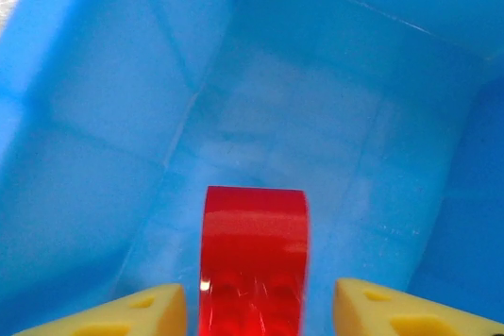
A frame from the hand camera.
Operator: how much do i slide the jaws over and up or down so they're lined up on the red lego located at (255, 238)
Robot: It needs 0.0 in left and 0.5 in up.
Operator: Along the approach vector, what's the offset from the TCP to the red lego?
Robot: Estimated 0.3 in.
